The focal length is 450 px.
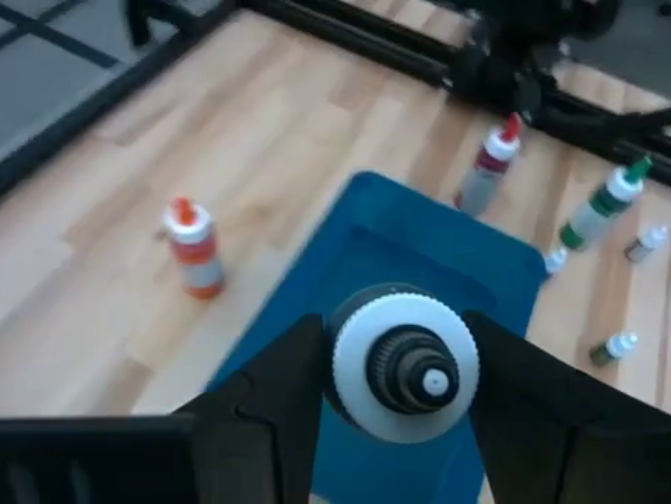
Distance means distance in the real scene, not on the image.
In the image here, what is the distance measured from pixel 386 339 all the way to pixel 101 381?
34.3 cm

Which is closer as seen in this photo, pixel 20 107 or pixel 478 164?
pixel 478 164

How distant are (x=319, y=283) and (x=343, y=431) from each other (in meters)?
0.133

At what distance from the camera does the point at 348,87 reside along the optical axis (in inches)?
22.95

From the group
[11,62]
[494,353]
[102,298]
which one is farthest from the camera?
[11,62]

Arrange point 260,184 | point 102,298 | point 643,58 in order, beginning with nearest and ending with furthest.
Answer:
point 102,298
point 260,184
point 643,58

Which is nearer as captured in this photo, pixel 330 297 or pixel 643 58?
pixel 330 297

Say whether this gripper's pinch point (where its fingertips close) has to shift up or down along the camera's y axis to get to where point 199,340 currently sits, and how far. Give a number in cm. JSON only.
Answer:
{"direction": "down", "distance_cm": 5.4}

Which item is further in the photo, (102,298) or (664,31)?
(664,31)

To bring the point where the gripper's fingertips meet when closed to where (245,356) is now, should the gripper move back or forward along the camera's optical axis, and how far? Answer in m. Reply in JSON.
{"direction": "forward", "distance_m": 0.215}

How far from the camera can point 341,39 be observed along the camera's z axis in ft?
2.047

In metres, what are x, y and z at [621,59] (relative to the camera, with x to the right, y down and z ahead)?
(1.497, -1.007, 2.292)

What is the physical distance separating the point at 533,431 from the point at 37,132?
0.538 m

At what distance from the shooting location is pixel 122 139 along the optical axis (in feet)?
1.615

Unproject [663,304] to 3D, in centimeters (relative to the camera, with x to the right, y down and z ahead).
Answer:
(34.1, 5.5, 45.1)

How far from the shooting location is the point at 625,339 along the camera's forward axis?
376 mm

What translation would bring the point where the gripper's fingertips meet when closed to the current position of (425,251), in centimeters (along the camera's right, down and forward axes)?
(7.3, -2.1, 33.1)

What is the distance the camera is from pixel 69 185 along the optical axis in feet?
1.486

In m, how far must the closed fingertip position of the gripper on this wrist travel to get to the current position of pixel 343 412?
0.027

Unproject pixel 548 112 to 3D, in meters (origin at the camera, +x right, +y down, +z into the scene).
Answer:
(0.274, -0.179, 0.568)

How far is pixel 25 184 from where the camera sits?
44.8 centimetres

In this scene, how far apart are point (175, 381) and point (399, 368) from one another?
1.065 feet

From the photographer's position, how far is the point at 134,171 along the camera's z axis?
47.1 cm

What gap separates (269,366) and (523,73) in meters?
0.575

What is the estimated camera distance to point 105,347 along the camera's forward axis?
371 mm

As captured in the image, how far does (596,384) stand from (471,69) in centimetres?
57.2

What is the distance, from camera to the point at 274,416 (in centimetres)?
6.1
